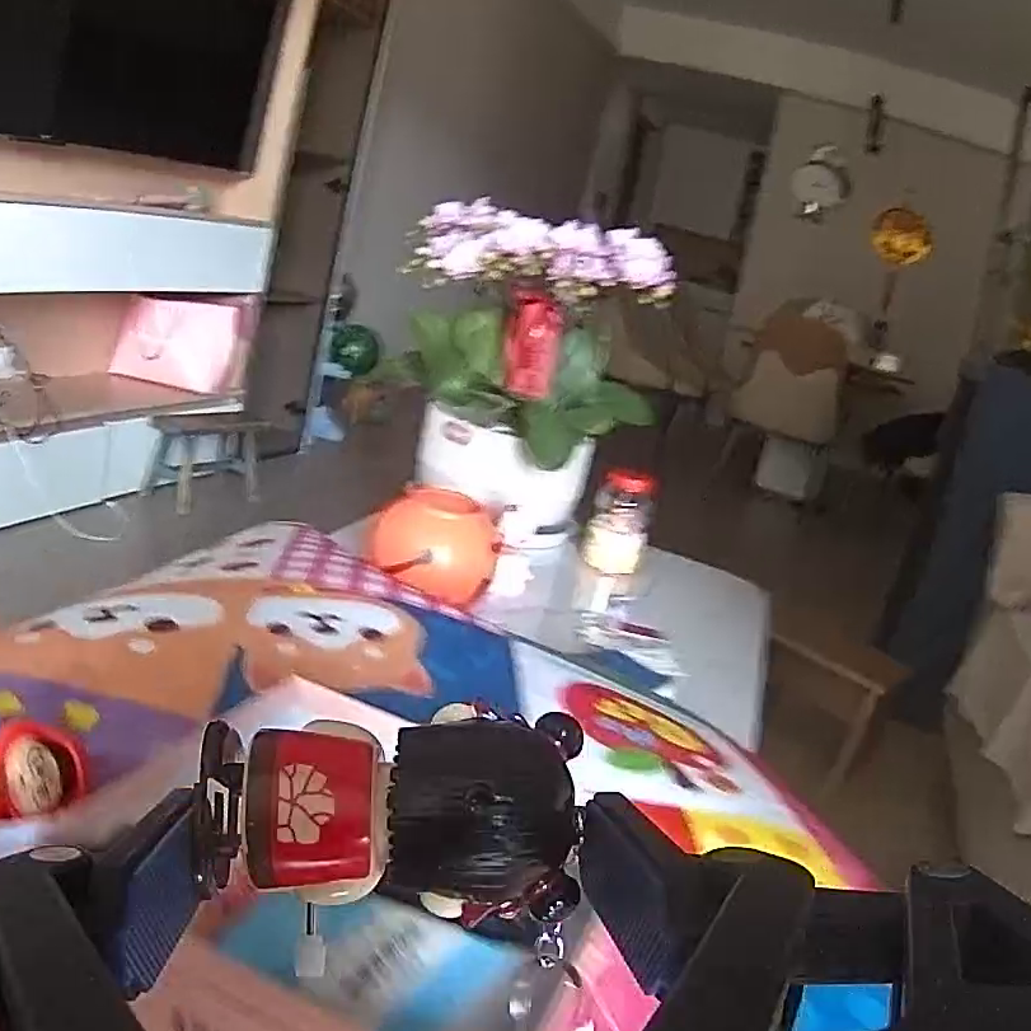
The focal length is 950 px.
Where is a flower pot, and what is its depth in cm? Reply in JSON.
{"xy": [482, 463], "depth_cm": 133.6}
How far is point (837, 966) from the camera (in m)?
0.079
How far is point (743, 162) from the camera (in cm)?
542.8
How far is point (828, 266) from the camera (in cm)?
510.9
